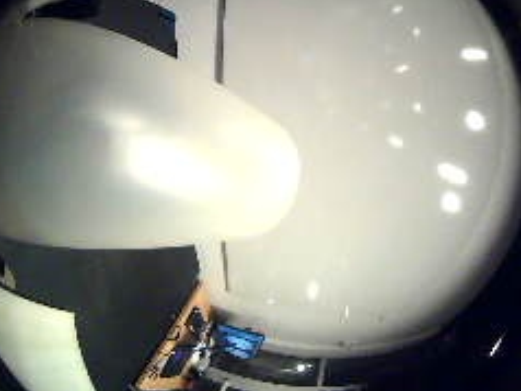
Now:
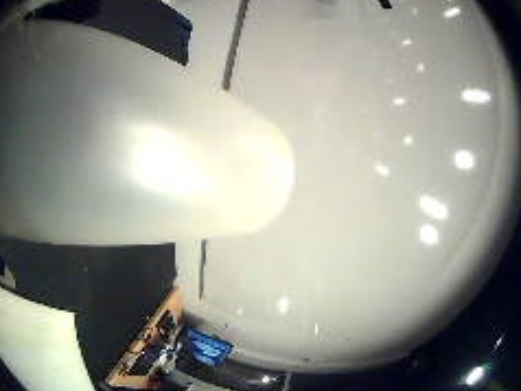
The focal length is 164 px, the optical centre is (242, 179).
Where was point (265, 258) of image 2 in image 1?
[288, 244]
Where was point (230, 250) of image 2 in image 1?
[251, 239]
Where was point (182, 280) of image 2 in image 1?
[207, 276]
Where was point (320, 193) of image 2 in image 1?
[336, 167]
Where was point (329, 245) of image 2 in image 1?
[352, 222]
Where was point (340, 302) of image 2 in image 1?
[369, 282]
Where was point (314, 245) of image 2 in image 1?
[336, 224]
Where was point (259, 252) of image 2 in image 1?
[280, 238]
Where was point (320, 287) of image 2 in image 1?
[347, 268]
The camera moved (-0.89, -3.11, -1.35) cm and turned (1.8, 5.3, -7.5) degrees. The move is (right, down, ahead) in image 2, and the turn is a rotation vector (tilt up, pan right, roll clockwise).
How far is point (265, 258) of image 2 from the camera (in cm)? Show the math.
Same point in image 1: (288, 244)
Lens distortion: too large to triangulate
Estimated depth ≈ 61.8 cm
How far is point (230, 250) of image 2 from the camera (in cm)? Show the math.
Same point in image 1: (251, 239)
Lens distortion: small
With the camera's turn undone = (251, 239) rotated by (-1.8, -5.3, 7.5) degrees = (228, 245)
Shift in y = 245 - 250 = -5 px, too small to triangulate
Estimated depth ≈ 65.0 cm
